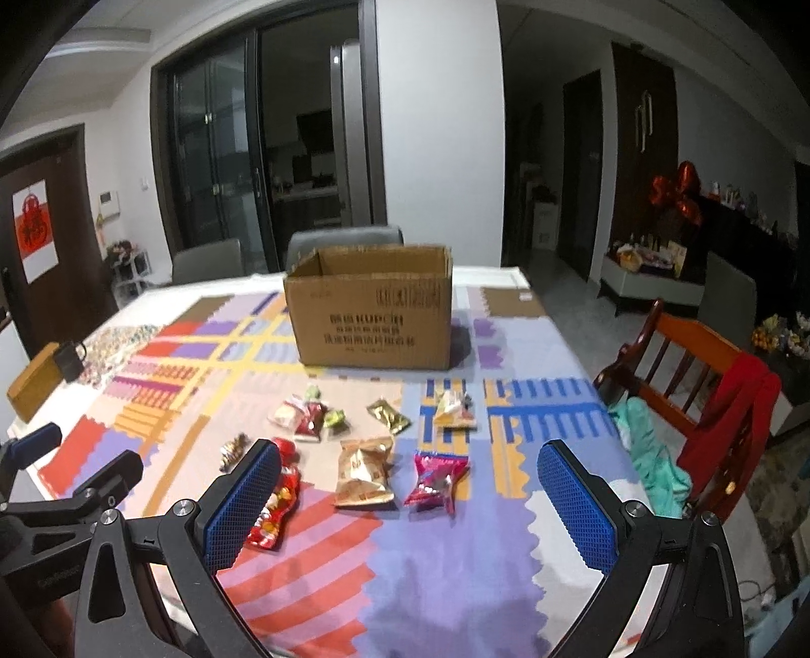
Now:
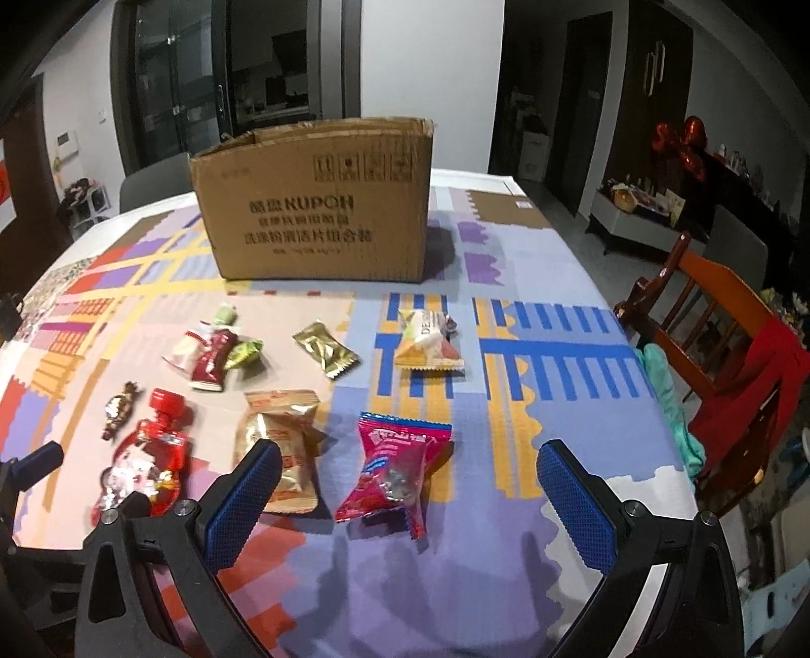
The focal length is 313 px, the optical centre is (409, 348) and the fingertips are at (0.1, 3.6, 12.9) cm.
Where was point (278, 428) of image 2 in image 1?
[369, 458]
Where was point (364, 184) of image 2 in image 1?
[410, 309]
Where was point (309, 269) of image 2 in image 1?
[370, 361]
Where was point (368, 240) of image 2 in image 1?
[412, 344]
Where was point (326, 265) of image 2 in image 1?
[383, 359]
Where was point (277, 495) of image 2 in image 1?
[368, 494]
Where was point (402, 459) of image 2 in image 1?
[440, 472]
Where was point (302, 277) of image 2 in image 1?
[365, 366]
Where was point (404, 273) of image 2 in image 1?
[436, 364]
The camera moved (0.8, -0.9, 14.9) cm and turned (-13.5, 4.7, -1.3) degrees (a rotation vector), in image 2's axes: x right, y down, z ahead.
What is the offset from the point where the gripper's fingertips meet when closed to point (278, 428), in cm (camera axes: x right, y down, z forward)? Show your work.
Same point in image 1: (369, 458)
Lens distortion: too large to triangulate
Estimated depth ≈ 16.2 cm
Right of the camera ≈ -7.4 cm
Down from the camera ≈ 4.5 cm
From the fingertips = (right, down, depth) - fingertips = (-7.4, 4.5, 16.2) - (0.1, 3.6, 12.9) = (-7.5, 0.9, 3.3) cm
Would closing now pinch that exact spot? no
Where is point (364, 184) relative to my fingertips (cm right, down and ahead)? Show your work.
Same point in image 1: (410, 309)
Lens distortion: too large to triangulate
Estimated depth ≈ 22.6 cm
Right of the camera ≈ -3.6 cm
Down from the camera ≈ -13.2 cm
From the fingertips = (right, down, depth) - fingertips = (-3.6, -13.2, 22.6) - (0.1, 3.6, 12.9) = (-3.7, -16.8, 9.7) cm
Would closing now pinch that exact spot? no
